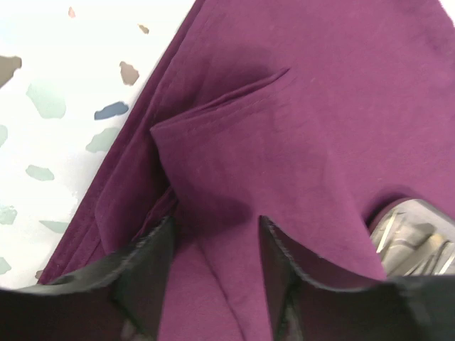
- the cloth located at (299, 113) horizontal side vs hand: Right.
- the cloth located at (299, 113) forward separation from the fingertips along the tool axis: 6.0cm.
